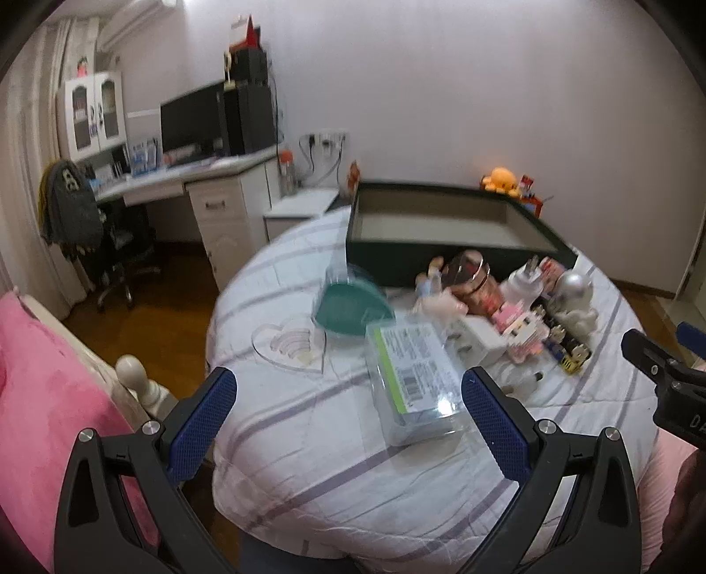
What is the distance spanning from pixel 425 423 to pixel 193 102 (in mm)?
1780

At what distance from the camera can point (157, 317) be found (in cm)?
128.1

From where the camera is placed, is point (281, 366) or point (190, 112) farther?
point (190, 112)

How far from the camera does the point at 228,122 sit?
101.5cm

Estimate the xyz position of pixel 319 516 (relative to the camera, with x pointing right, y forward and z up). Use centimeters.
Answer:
(-1.6, 11.9, -13.4)

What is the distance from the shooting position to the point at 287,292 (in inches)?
10.96

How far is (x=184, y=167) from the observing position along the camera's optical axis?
3.822 ft

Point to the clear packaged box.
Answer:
(412, 380)

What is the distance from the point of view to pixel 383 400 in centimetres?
16.1

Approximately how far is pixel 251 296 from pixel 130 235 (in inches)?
65.96

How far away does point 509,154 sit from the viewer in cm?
116.6

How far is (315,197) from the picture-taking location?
1401 mm

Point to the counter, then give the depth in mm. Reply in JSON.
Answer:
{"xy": [309, 450], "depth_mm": 149}

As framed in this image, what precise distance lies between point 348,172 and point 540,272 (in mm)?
1354

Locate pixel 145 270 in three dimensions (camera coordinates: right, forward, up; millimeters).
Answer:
(-1431, 1550, 144)

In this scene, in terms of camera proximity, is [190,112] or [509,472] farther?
[190,112]

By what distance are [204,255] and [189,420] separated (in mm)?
2037

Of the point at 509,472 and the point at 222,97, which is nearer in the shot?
the point at 509,472

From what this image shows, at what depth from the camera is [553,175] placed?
45.15 inches
